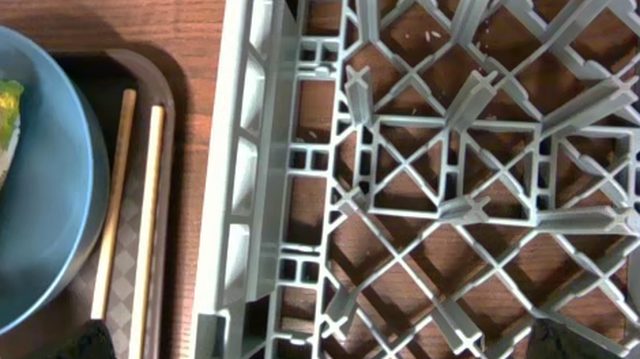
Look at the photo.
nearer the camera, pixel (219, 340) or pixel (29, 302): Pixel (219, 340).
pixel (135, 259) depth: 0.290 m.
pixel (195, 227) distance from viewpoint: 0.288 m.
